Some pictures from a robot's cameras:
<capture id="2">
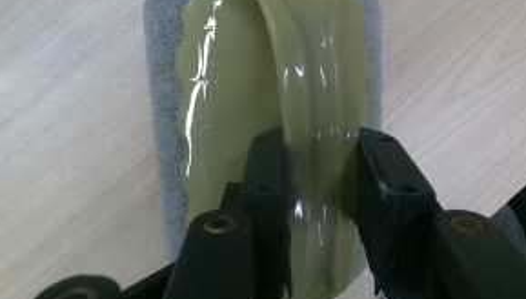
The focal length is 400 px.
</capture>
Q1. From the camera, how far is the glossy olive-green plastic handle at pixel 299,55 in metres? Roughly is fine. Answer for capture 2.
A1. Roughly 0.09m.

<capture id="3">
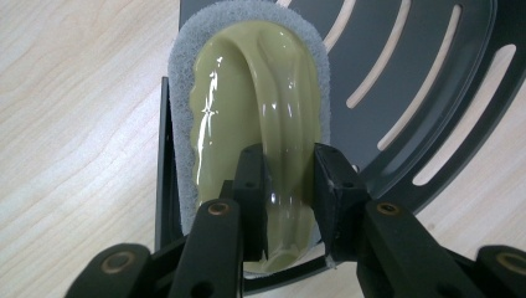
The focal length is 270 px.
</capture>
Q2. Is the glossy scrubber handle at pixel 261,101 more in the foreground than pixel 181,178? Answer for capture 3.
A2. Yes

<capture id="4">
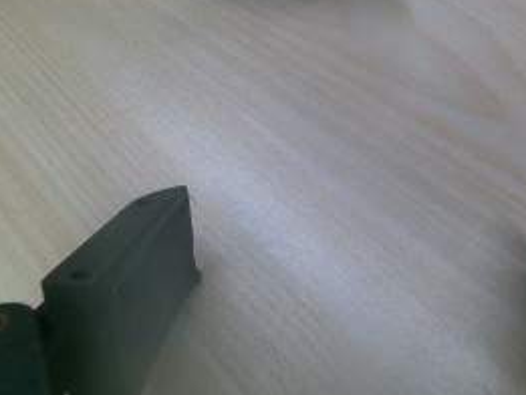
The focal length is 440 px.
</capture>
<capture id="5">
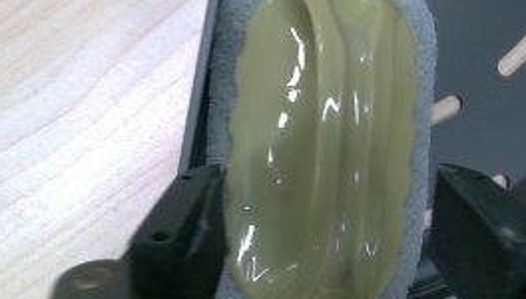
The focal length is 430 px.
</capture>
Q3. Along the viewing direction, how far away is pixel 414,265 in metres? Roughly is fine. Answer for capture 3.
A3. It's 0.05m away.

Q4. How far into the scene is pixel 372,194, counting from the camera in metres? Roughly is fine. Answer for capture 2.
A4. Its depth is about 0.09m.

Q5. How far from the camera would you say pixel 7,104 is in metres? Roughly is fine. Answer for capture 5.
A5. Looks like 0.16m.

